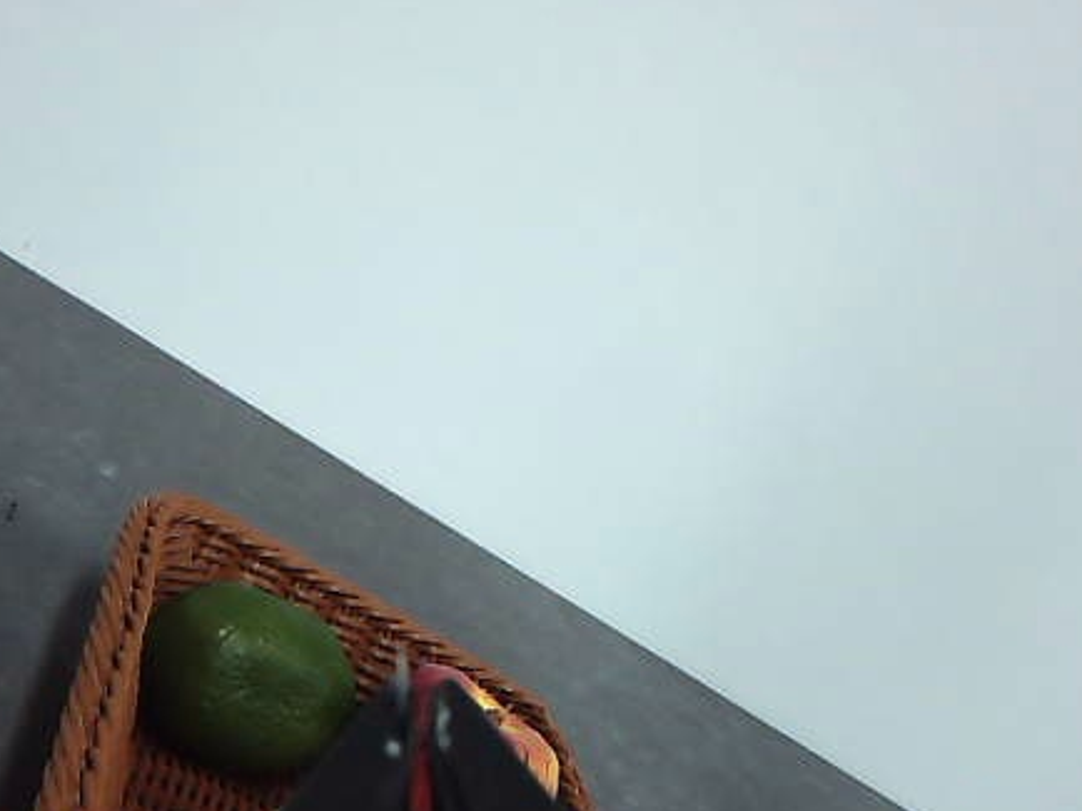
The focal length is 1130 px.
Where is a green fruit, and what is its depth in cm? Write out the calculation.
Position in the image: (245, 679)
Edge pixels: (211, 768), (278, 596)
Apparent size = sqrt((278 - 211)**2 + (768 - 596)**2) = 185 px
True size ~ 6.0 cm
Distance = focal length * true size / apparent size = 1130 * 6.0 / 185 = 36.6 cm
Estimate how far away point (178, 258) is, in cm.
71.9
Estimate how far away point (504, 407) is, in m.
0.784
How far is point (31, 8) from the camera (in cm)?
65.5
